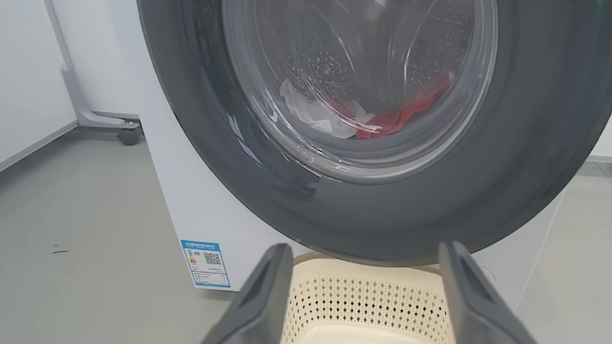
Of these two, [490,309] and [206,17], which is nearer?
[490,309]

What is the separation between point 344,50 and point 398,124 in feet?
0.389

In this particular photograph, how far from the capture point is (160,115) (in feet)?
1.753

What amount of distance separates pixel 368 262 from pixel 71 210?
0.844 m

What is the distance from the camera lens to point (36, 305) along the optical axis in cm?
71.5

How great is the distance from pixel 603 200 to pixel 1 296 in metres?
1.437

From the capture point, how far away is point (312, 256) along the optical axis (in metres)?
0.581

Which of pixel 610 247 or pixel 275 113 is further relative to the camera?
pixel 610 247

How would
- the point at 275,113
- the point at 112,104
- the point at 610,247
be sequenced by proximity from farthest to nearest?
1. the point at 112,104
2. the point at 610,247
3. the point at 275,113

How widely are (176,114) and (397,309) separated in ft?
1.435

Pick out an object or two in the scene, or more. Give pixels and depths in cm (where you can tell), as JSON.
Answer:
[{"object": "clothes", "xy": [395, 117], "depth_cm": 51.1}, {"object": "glass", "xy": [359, 32]}]

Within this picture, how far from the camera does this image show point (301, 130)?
52.7cm

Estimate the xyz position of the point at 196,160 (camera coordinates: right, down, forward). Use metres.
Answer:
(-0.150, -0.014, 0.556)

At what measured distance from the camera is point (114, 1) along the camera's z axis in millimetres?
478

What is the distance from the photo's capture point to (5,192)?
1.074 m

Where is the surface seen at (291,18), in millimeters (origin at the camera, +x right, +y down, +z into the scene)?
(-16, -189, 495)

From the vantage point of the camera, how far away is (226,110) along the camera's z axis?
0.491 metres

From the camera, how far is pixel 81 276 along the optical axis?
77.9cm
